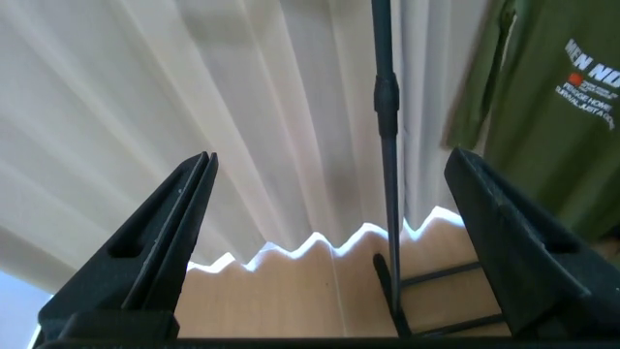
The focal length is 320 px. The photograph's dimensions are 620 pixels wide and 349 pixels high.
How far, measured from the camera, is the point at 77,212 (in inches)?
36.94

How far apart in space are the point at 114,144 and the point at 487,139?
2.781ft

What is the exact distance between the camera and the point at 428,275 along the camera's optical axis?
1.029 metres

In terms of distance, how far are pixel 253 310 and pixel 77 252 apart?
0.652 metres

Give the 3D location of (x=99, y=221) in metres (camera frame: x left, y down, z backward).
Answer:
(0.640, 0.158, -0.974)

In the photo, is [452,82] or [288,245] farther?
[288,245]

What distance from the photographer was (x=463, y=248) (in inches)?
42.14

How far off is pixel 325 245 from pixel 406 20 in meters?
0.845

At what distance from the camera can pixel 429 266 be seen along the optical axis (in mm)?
1063

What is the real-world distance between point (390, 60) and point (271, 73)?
360 mm

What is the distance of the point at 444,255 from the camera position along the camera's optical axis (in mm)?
1072

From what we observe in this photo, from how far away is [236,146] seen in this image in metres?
0.776

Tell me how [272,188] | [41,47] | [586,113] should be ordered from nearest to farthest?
1. [586,113]
2. [41,47]
3. [272,188]

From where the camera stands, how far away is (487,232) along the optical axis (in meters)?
0.126

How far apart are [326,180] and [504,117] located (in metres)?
0.466

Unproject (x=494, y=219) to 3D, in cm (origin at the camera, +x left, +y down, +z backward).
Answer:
(-7.4, 1.9, -12.2)

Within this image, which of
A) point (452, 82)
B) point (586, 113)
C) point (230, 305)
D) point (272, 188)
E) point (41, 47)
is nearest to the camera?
point (586, 113)

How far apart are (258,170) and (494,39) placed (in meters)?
0.583

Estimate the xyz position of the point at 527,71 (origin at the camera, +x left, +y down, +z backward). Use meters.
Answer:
(-0.353, -0.158, -0.494)

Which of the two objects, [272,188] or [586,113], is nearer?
[586,113]

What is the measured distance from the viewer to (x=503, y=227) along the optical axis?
0.383 ft

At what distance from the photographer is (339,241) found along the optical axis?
1.152m
